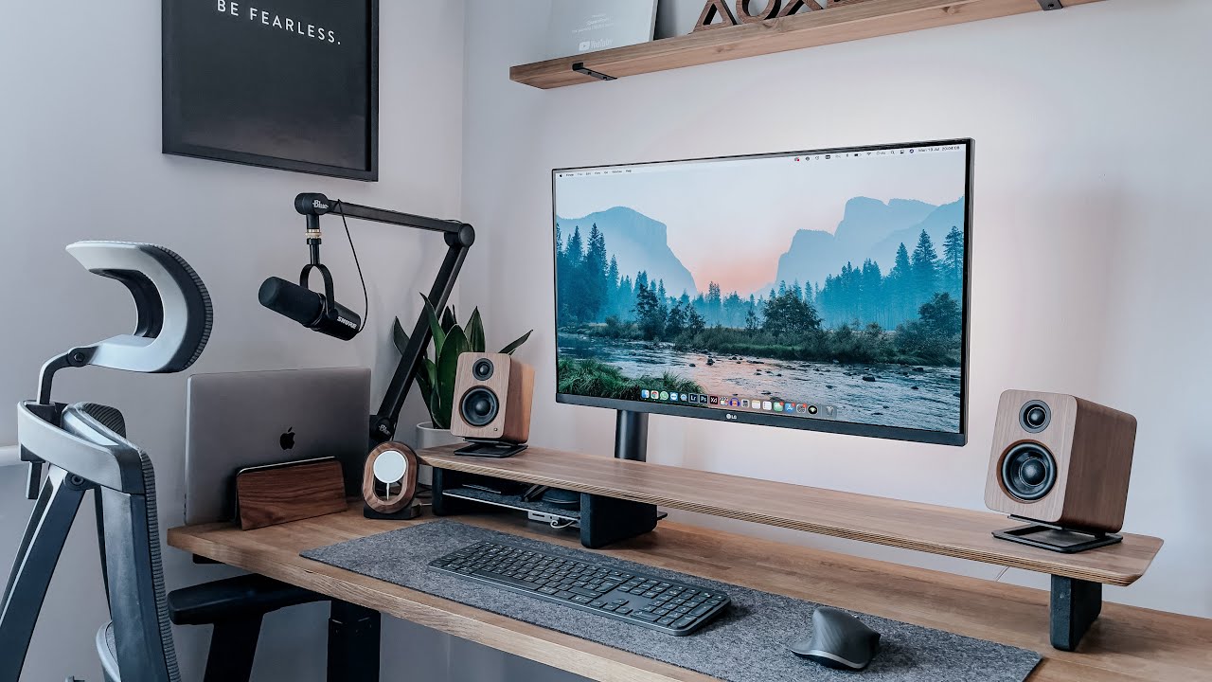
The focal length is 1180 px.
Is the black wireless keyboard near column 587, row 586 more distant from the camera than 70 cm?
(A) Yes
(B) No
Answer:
(A) Yes
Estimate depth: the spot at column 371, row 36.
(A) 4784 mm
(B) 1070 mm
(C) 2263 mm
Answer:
(C) 2263 mm
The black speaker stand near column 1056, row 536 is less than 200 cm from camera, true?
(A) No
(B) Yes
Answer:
(B) Yes
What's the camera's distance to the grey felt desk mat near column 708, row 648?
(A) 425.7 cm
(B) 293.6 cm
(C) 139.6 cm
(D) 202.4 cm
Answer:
(C) 139.6 cm
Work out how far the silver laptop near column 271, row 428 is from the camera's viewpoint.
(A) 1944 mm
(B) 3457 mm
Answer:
(A) 1944 mm
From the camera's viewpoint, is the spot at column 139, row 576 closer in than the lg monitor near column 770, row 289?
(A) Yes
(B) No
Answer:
(A) Yes
